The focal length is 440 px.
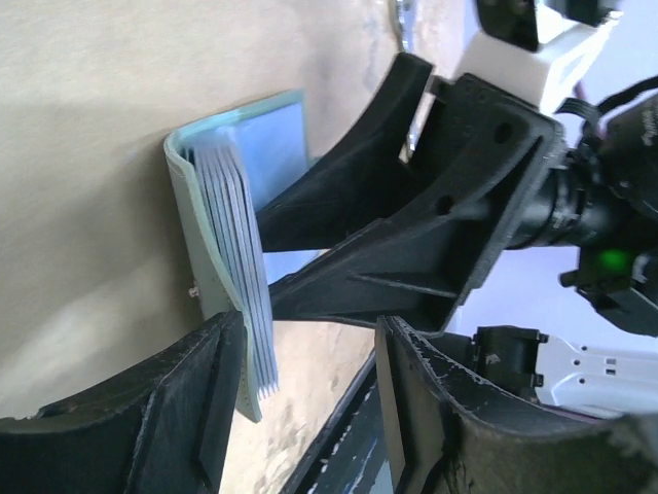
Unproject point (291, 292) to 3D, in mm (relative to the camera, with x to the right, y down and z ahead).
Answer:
(-15, 18, 174)

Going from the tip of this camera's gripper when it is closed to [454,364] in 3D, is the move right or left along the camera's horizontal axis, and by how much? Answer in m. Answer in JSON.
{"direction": "right", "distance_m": 0.035}

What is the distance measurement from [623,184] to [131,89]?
0.215 metres

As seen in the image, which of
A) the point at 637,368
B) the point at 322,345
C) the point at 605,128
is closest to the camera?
the point at 605,128

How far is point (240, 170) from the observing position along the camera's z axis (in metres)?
0.160

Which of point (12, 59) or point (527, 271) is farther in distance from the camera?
point (527, 271)

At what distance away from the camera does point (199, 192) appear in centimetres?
15.4

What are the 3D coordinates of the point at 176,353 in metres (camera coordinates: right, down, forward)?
(-0.035, 0.025, 0.103)

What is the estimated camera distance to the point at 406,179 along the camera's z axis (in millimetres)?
227

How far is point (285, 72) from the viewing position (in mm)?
239

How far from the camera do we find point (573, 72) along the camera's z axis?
0.177 m

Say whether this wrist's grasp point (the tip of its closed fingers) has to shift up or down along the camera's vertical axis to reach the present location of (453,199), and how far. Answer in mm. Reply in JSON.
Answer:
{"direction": "up", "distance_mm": 43}

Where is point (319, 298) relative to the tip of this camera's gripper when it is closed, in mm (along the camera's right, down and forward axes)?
(2, -4, 33)

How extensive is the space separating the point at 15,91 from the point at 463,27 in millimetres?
604

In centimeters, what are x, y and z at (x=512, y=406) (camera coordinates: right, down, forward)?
(3.1, 2.7, 7.4)

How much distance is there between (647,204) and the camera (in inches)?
8.05

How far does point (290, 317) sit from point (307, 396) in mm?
156

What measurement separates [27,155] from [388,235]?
12.2 centimetres

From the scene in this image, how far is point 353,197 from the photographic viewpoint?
22.2 centimetres

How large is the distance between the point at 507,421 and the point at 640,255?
8.79 inches

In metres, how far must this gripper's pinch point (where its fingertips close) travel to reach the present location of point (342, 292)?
0.038

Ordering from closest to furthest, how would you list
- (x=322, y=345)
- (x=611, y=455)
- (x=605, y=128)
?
(x=611, y=455), (x=605, y=128), (x=322, y=345)

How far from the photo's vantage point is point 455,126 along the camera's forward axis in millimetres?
197

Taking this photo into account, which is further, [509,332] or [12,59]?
[509,332]

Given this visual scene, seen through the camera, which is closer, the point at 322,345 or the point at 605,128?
the point at 605,128

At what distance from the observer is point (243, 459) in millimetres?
251

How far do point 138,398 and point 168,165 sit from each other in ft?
0.387
